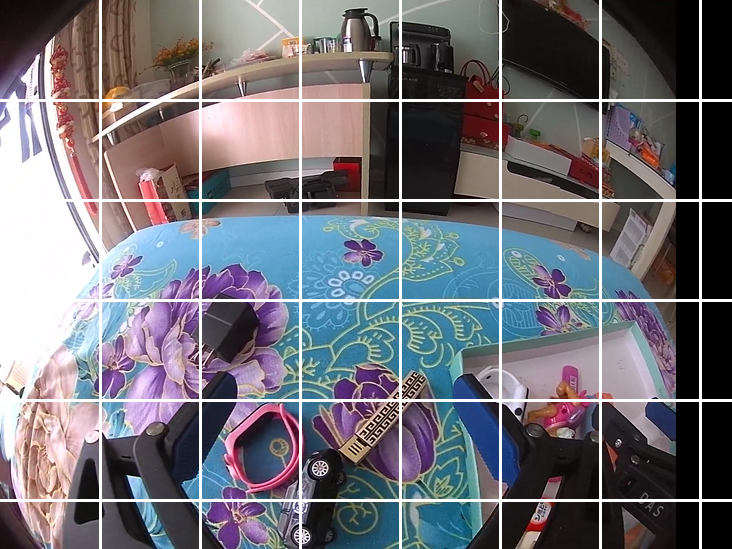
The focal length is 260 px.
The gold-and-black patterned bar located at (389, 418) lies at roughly 0.156 metres from the camera.
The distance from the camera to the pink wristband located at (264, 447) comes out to 0.156 metres.
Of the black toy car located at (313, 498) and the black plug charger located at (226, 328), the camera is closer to the black toy car.
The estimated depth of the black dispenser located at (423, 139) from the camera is 0.927 metres.
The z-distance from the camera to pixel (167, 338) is 0.216 metres.
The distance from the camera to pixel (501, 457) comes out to 0.062 metres.
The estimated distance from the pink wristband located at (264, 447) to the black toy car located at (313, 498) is 0.059 metres.
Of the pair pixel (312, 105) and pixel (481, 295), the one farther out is pixel (312, 105).
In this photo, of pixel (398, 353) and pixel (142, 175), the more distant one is pixel (142, 175).
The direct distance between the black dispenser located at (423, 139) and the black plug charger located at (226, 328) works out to 1.104 metres.
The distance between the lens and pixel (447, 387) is 0.185 metres.
